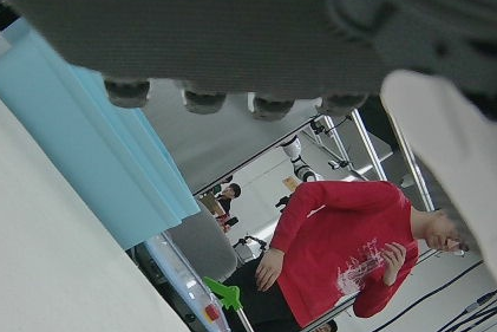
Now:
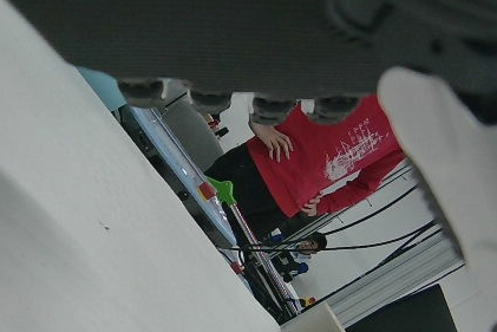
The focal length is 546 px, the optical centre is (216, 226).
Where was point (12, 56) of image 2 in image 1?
[47, 235]
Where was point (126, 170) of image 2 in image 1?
[139, 314]
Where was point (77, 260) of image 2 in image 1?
out of view
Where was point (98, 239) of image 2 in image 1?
out of view
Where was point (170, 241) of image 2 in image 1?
out of view
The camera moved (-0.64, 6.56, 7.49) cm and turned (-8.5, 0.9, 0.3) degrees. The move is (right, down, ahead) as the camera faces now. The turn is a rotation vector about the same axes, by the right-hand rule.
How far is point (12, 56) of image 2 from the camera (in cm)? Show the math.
Same point in image 1: (47, 235)
Lens distortion: small
Without the rotation = (47, 235) rotated by (8.5, -0.9, -0.3) degrees = (36, 154)
Disparity in y = 154 - 56 = 98 px
Pixels from centre = 154 - 226 = -72 px
Depth = (focal length * move down - pixels from centre * move ahead) / disparity = (546 * 6.56 - (-72) * 7.49) / 98 = (3581.76 - (-539.28)) / 98 = 4121.04 / 98 = 42.1 cm
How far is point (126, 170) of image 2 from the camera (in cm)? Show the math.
Same point in image 1: (139, 314)
Lens distortion: small
Without the rotation = (139, 314) rotated by (8.5, -0.9, -0.3) degrees = (132, 233)
Disparity in y = 233 - 170 = 63 px
Pixels from centre = 233 - 226 = 7 px
Depth = (focal length * move down - pixels from centre * move ahead) / disparity = (546 * 6.56 - 7 * 7.49) / 63 = (3581.76 - 52.43) / 63 = 3529.33 / 63 = 56.0 cm
